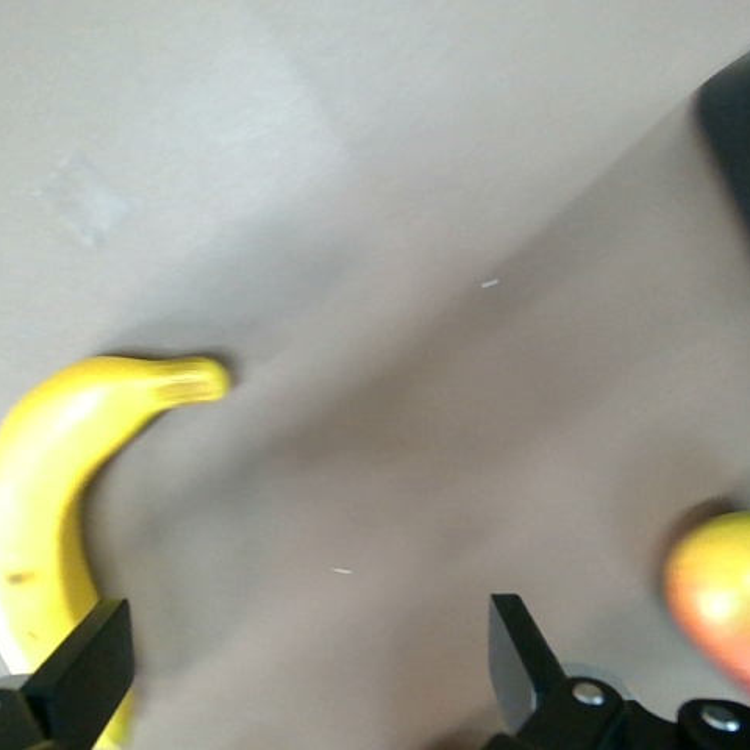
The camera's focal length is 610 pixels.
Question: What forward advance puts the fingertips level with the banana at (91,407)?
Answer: Approximately 63 millimetres.

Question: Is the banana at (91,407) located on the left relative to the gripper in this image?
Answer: Yes.

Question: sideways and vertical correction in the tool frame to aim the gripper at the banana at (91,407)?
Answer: 86 millimetres left; 48 millimetres up.

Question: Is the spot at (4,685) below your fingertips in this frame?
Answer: Yes.

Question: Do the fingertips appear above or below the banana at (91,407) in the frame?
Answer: Below.

